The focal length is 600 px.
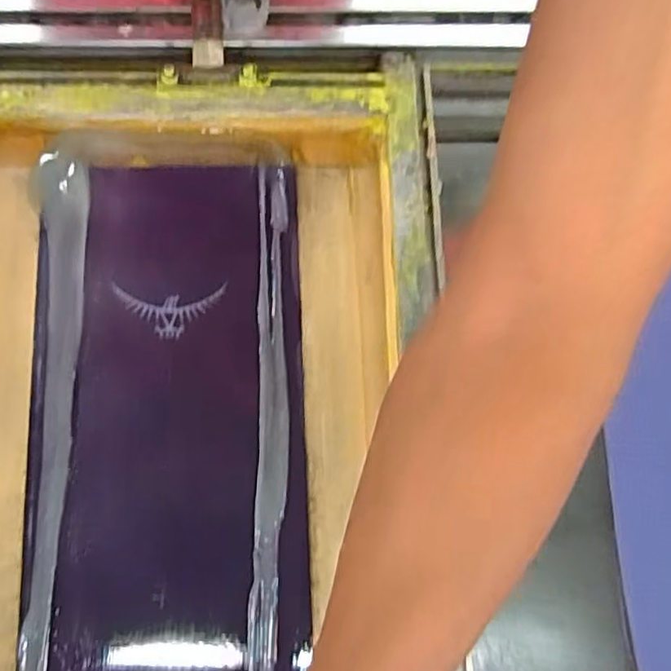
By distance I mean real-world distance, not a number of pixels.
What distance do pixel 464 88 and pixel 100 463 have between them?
45.3 centimetres

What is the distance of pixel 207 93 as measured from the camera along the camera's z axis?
1.711 ft

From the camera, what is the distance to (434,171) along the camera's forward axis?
1.758ft

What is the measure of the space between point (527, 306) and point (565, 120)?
6.0 cm

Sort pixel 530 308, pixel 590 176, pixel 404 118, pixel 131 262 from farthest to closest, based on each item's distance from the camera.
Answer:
pixel 404 118 > pixel 131 262 > pixel 530 308 > pixel 590 176

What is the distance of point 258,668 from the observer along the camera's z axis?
39.0 centimetres

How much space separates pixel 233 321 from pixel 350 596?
28.1cm

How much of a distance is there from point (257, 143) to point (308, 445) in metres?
0.261

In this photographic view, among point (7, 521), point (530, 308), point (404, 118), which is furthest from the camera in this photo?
point (404, 118)

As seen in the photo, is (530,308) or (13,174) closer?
(530,308)

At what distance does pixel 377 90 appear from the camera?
1.813 ft

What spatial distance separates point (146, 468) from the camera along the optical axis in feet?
1.415

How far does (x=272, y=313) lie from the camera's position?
49.4 centimetres

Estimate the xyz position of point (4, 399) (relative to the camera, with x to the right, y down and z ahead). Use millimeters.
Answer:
(-255, 47, 427)

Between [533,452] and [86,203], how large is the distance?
40.9cm

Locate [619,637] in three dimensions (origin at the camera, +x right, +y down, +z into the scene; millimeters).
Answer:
(203, 221, 450)

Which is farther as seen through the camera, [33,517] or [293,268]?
[293,268]

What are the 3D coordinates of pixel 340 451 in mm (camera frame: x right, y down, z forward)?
(3, 91, 463)

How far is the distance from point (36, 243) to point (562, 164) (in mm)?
405

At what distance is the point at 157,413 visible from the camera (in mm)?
448

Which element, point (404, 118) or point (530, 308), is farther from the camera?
point (404, 118)

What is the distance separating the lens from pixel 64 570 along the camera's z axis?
386 millimetres

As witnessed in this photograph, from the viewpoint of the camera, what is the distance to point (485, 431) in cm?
24.4
